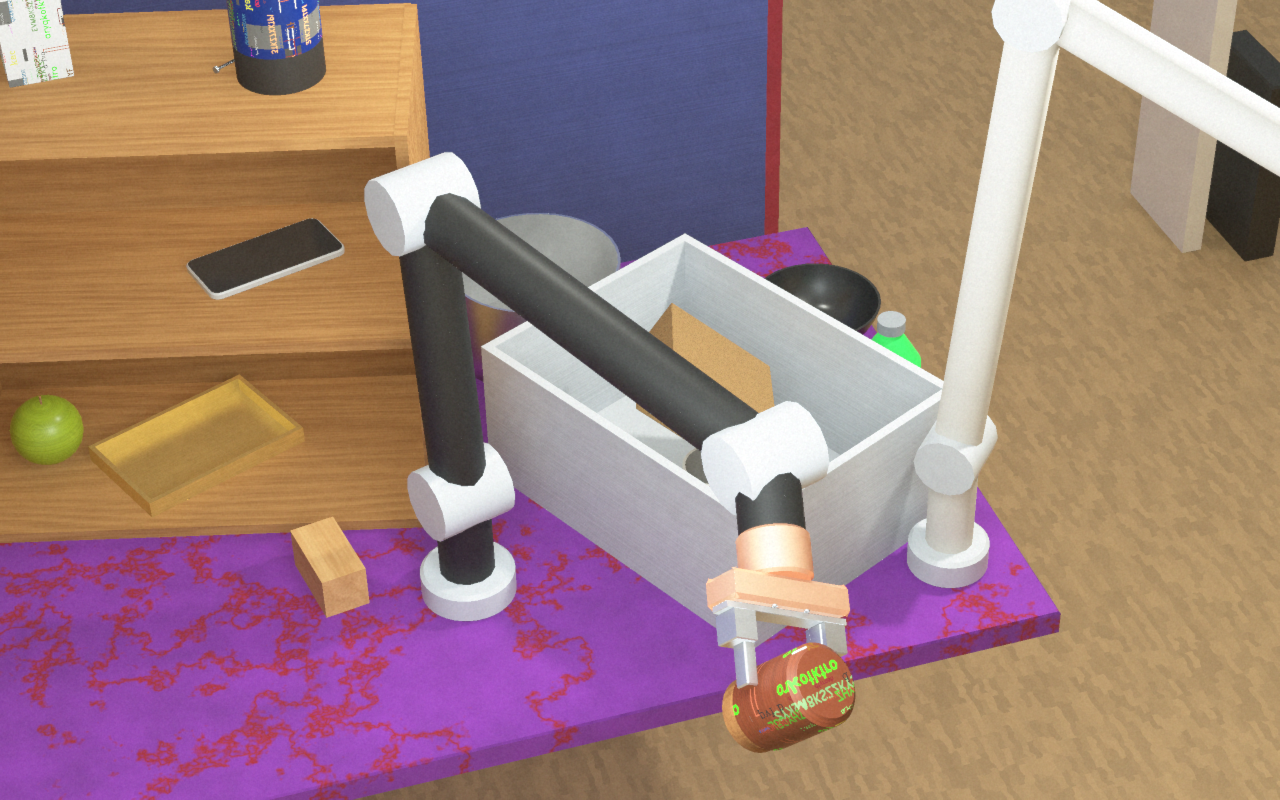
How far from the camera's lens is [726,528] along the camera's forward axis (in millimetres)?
2391

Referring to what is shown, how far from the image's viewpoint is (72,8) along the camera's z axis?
2.792 metres

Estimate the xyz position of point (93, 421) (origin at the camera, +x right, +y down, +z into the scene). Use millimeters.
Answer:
(-614, 24, 2754)

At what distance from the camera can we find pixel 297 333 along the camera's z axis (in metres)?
2.476

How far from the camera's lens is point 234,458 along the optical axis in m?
2.667

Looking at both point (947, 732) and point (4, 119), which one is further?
point (947, 732)

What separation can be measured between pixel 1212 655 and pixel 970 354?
1409 mm

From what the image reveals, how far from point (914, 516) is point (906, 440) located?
0.116 m

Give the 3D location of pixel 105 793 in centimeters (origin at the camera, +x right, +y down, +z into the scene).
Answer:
(-50.7, 37.3, 232.5)

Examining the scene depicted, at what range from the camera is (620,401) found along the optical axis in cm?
278.0

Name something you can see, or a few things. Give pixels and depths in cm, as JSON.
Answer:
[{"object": "jar", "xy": [790, 699], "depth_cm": 195.6}, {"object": "tray", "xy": [196, 445], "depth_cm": 271.2}]

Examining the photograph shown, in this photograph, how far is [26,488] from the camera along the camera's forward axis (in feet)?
8.740

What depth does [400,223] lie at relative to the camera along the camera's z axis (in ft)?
7.304

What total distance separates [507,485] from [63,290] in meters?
0.517

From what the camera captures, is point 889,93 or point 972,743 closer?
point 972,743

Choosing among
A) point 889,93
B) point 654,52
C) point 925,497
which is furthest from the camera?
point 889,93

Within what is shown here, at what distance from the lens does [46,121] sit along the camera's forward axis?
2351 millimetres

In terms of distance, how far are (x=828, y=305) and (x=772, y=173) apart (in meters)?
1.307
